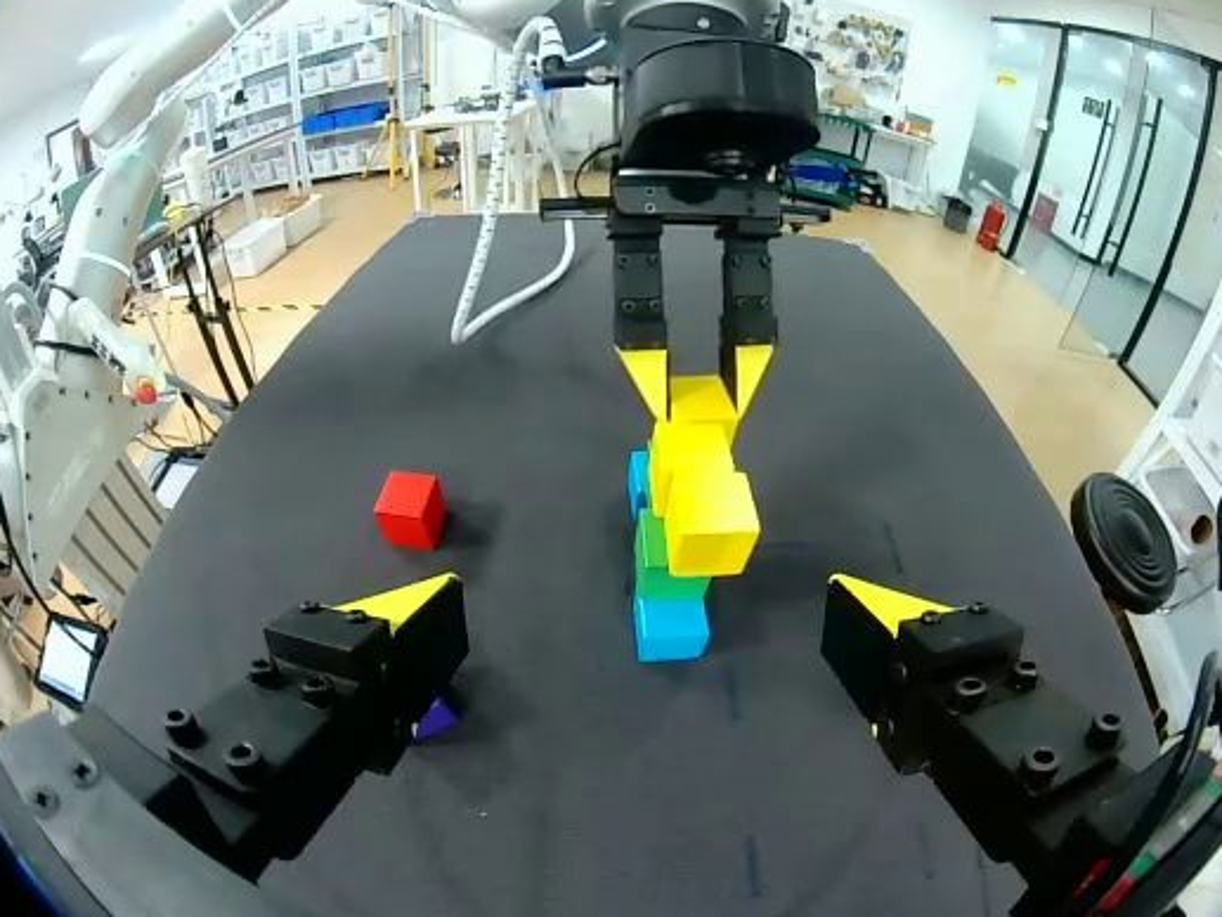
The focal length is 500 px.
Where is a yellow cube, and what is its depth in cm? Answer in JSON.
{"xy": [712, 514], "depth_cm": 18.0}
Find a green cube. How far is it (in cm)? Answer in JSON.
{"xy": [655, 584], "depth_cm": 20.4}
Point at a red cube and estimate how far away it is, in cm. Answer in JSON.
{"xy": [407, 509], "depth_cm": 23.3}
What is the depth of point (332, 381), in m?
0.35
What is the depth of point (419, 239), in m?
0.57
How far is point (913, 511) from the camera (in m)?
0.30
